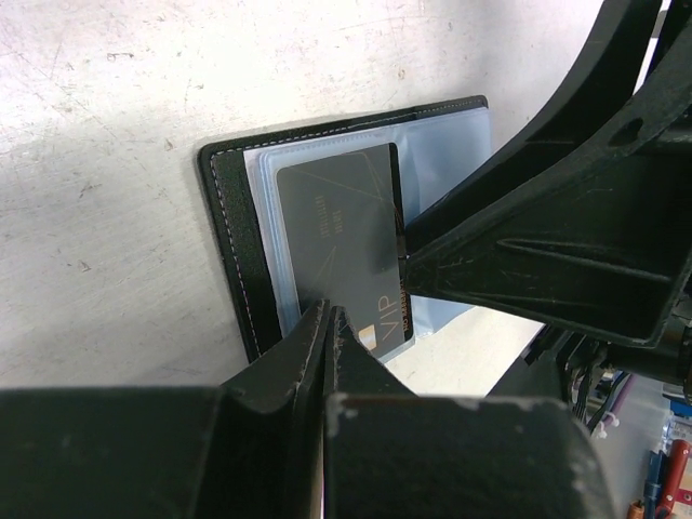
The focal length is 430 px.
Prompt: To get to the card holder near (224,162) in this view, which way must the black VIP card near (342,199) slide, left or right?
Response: left

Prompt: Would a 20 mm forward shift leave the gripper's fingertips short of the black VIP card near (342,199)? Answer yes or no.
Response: Yes.

